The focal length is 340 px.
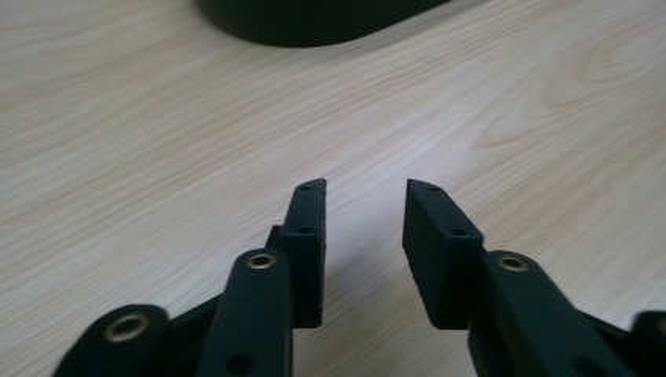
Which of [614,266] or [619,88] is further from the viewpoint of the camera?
[619,88]

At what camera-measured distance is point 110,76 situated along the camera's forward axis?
0.178 m

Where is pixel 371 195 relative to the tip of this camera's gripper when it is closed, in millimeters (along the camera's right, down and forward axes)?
(6, -5, 23)

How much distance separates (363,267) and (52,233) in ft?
0.390

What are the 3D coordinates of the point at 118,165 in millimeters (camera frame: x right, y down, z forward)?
(-93, -10, 146)

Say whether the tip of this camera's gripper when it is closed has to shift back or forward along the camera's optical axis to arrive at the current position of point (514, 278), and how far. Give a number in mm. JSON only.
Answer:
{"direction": "back", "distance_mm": 49}

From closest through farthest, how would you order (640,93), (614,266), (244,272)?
1. (244,272)
2. (614,266)
3. (640,93)

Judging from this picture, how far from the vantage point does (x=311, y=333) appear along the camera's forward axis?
10.9 cm

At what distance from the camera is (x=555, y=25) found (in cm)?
19.6

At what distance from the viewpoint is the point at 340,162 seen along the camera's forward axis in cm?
14.5

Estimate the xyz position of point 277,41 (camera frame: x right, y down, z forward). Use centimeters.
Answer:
(-3.1, -8.0, 18.5)

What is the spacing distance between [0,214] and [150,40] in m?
0.115

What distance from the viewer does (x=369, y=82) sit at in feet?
0.565

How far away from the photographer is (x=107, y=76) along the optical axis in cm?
17.8

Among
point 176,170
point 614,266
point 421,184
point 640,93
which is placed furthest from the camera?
point 640,93

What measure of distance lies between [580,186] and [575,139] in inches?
1.03

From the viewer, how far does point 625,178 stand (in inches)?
5.46

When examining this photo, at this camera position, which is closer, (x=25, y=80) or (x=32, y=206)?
(x=32, y=206)

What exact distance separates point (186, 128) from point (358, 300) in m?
0.110

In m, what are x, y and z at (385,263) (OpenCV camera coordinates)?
(0.019, 0.026, 0.121)

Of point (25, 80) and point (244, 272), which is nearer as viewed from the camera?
point (244, 272)

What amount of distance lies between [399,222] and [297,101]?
0.257ft

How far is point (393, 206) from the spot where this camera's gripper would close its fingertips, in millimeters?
25

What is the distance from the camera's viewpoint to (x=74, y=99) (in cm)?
16.8

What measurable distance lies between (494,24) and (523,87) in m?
0.054

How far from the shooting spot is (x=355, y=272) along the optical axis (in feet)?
0.393

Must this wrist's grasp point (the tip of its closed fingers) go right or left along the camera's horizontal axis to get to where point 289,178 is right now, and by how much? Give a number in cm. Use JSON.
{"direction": "left", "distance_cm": 2.8}
